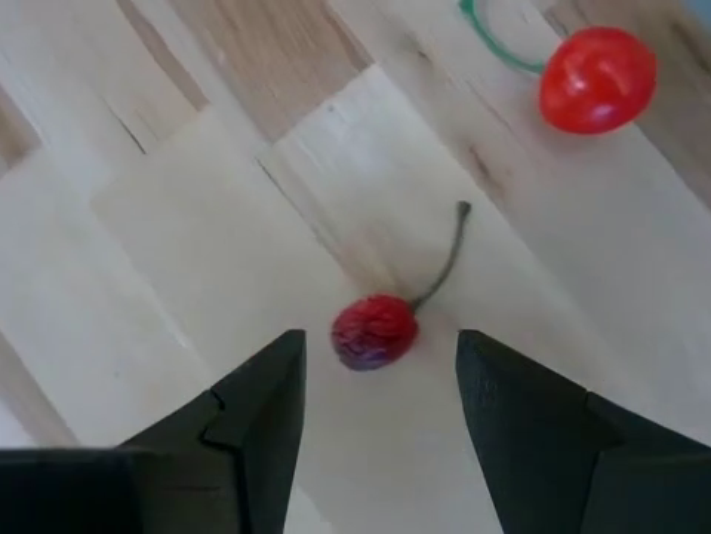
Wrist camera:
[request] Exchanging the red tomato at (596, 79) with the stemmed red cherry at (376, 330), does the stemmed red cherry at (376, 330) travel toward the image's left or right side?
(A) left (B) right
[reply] (B)
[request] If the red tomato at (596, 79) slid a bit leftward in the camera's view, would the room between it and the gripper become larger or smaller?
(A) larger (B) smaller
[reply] (B)
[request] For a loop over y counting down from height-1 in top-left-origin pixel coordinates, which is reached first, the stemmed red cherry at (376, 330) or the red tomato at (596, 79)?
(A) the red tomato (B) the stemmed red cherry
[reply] (B)
